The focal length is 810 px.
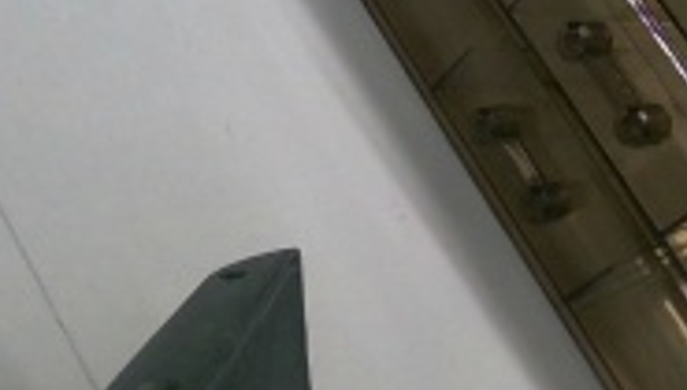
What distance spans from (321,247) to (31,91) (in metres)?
0.063

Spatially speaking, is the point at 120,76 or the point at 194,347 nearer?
the point at 194,347

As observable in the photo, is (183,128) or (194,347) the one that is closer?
(194,347)

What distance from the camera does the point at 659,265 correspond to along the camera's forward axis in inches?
7.41

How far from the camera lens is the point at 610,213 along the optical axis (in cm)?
19.6

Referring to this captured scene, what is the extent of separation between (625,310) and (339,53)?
0.103m

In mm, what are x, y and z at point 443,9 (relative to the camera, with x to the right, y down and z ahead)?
(28, -51, 226)

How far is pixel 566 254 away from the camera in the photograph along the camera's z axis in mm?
206

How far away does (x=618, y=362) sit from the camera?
199 millimetres

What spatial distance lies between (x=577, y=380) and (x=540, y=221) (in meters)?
0.043

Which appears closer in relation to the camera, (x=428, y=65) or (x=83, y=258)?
(x=83, y=258)

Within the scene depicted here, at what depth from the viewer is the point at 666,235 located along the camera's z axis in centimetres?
18.6

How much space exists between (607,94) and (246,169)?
87 mm

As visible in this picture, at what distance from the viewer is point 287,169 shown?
7.47 inches

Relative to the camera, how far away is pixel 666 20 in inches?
7.07

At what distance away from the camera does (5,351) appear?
0.441 feet

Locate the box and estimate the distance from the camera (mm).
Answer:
(625, 91), 187 mm

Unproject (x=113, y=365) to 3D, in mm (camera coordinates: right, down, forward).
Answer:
(-38, 29, 141)
